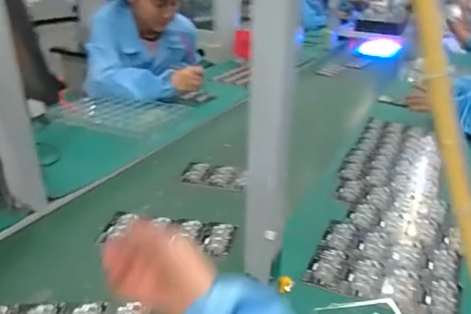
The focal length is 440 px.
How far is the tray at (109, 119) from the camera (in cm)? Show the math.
Edge pixels: (46, 113), (177, 121)
Actual span: about 36.1 cm
Span in the image = sqrt((177 - 46)^2 + (121 - 113)^2) = 131 px
Distance from the camera = focal length * actual span / span in the image = 440 * 36.1 / 131 = 121.3 cm
